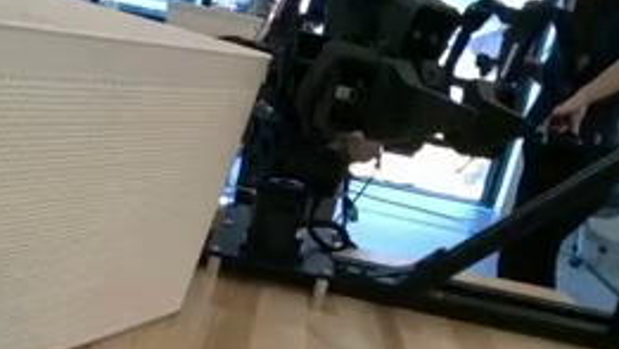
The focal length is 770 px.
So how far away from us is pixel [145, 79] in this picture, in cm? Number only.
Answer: 45.7
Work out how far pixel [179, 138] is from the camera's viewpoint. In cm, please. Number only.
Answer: 51.8
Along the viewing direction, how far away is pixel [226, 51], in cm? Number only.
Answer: 51.8
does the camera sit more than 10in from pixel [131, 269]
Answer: yes
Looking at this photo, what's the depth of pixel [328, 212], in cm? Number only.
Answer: 80.8
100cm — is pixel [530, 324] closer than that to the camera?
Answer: yes
